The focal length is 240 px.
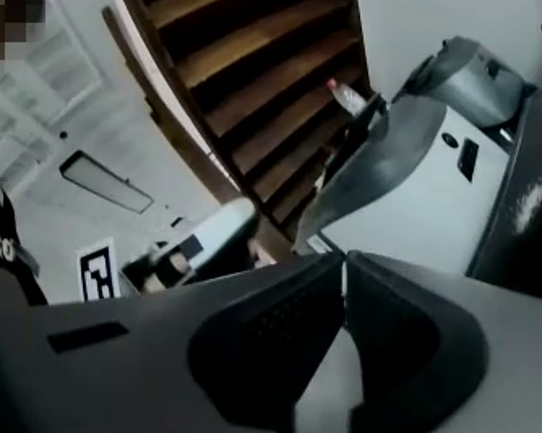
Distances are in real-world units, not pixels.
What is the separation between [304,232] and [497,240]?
537 mm

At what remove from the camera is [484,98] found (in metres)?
0.620

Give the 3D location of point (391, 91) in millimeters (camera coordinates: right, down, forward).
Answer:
(858, -887, 1467)

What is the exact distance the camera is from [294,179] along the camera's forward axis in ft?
5.726

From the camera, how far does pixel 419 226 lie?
1.436ft

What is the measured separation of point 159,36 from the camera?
79.2cm

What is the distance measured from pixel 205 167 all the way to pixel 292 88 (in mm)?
766

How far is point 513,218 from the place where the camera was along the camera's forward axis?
0.225 m

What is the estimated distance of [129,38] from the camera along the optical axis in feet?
3.202

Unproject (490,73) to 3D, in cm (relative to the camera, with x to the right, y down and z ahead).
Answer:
(87.4, -53.2, 60.6)

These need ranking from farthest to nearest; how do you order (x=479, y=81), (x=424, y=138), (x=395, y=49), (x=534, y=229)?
(x=395, y=49)
(x=479, y=81)
(x=424, y=138)
(x=534, y=229)

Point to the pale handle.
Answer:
(318,411)

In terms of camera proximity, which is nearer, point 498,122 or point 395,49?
point 498,122

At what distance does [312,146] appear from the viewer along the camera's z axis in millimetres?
1656

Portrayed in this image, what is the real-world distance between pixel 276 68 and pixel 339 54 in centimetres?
47.1

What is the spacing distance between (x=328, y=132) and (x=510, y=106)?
1225 millimetres

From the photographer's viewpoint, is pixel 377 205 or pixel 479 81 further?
pixel 479 81

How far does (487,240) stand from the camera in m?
0.258
